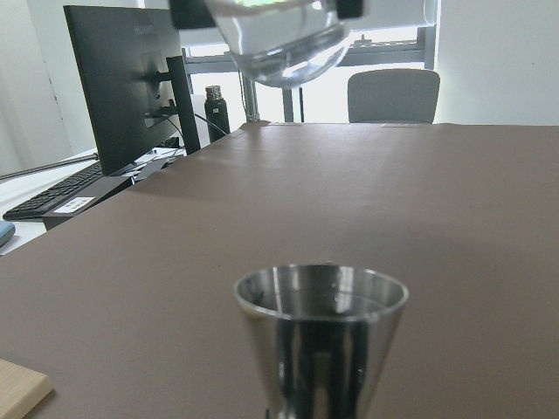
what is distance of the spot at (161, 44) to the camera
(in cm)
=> I'd say 104.5 cm.
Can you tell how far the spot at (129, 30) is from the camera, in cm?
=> 89.4 cm.
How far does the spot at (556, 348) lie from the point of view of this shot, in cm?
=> Maybe 36.1 cm.
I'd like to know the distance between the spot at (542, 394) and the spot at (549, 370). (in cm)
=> Close to 3.0 cm.
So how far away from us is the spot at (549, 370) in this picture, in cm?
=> Close to 34.0 cm.
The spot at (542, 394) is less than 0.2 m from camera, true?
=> no
